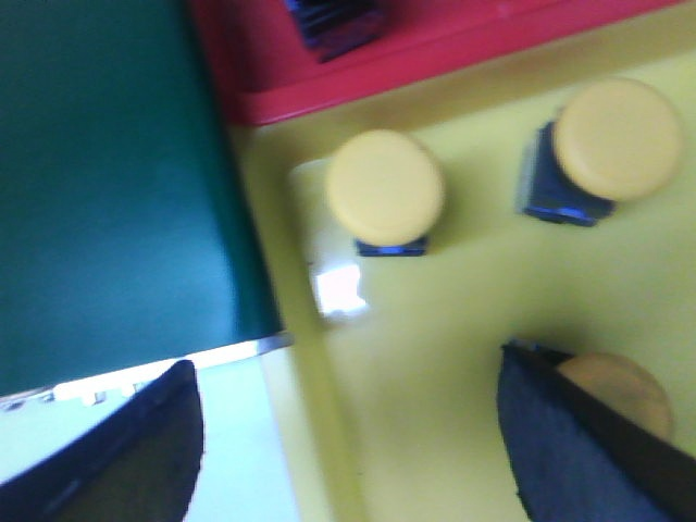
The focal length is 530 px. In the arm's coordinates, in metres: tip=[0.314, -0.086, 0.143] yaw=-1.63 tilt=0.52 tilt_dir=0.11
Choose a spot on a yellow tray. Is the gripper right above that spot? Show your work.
Yellow tray: at (383, 388)
Where the gripper would land: (383, 361)
Gap right in the picture: about -0.001 m
Gap up in the picture: about -0.012 m
Picture right, in the arm's axes = (cos(yaw), sin(yaw)) = (cos(-1.63), sin(-1.63)) = (-0.059, -0.998)
Picture up, in the arm's axes = (-sin(yaw), cos(yaw)) = (0.998, -0.059)
Move = gap right * picture right + gap up * picture up = -0.001 * (-0.059, -0.998) + (-0.012) * (0.998, -0.059) = (-0.012, 0.002) m
Goal = tip + move = (0.314, -0.086) + (-0.012, 0.002) = (0.302, -0.084) m
Length of the move = sqrt((-0.012)^2 + 0.002^2) = 0.012 m
Lined up (within 0.02 m)? 0.012 < 0.02, so yes
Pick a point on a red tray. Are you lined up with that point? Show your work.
Red tray: at (269, 81)
Where the gripper would land: (383, 361)
Gap right in the picture: about -0.050 m
Gap up in the picture: about 0.130 m
Picture right, in the arm's axes = (cos(yaw), sin(yaw)) = (cos(-1.63), sin(-1.63)) = (-0.059, -0.998)
Picture up, in the arm's axes = (-sin(yaw), cos(yaw)) = (0.998, -0.059)
Move = gap right * picture right + gap up * picture up = -0.050 * (-0.059, -0.998) + 0.130 * (0.998, -0.059) = (0.133, 0.042) m
Goal = tip + move = (0.314, -0.086) + (0.133, 0.042) = (0.447, -0.044) m
Length of the move = sqrt(0.133^2 + 0.042^2) = 0.139 m
Lined up (within 0.02 m)? 0.139 >= 0.02, so no
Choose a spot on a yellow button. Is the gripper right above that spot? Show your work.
Yellow button: at (617, 133)
Where the gripper would land: (383, 361)
Gap right in the picture: about 0.077 m
Gap up in the picture: about 0.073 m
Picture right, in the arm's axes = (cos(yaw), sin(yaw)) = (cos(-1.63), sin(-1.63)) = (-0.059, -0.998)
Picture up, in the arm's axes = (-sin(yaw), cos(yaw)) = (0.998, -0.059)
Move = gap right * picture right + gap up * picture up = 0.077 * (-0.059, -0.998) + 0.073 * (0.998, -0.059) = (0.068, -0.081) m
Goal = tip + move = (0.314, -0.086) + (0.068, -0.081) = (0.382, -0.167) m
Length of the move = sqrt(0.068^2 + (-0.081)^2) = 0.106 m
Lined up (within 0.02 m)? 0.106 >= 0.02, so no
